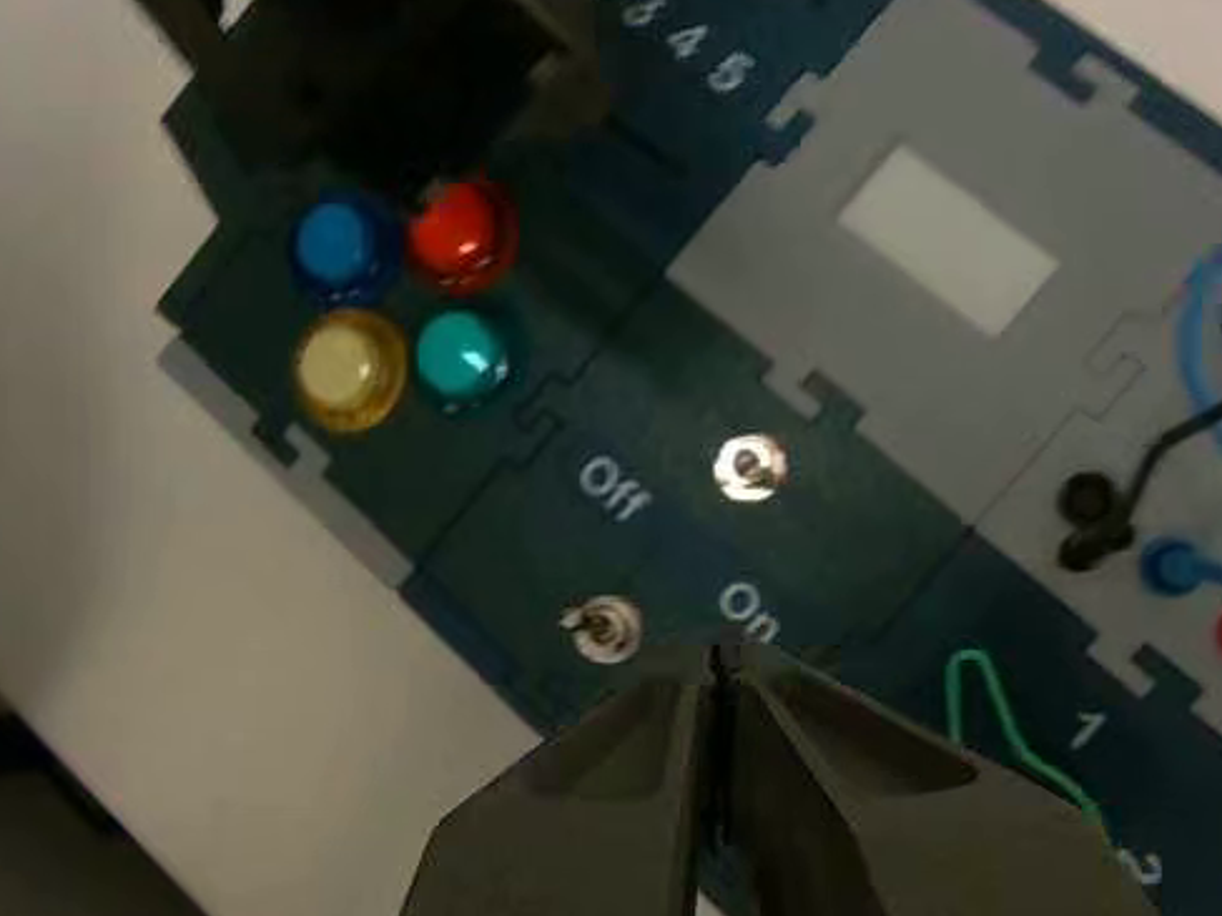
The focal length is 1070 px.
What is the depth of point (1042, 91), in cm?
25.6
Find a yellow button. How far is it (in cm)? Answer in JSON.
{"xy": [345, 370], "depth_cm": 28.0}
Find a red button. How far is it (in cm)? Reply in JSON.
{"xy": [462, 232], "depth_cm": 27.4}
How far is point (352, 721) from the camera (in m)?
0.377
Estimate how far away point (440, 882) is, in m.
0.074
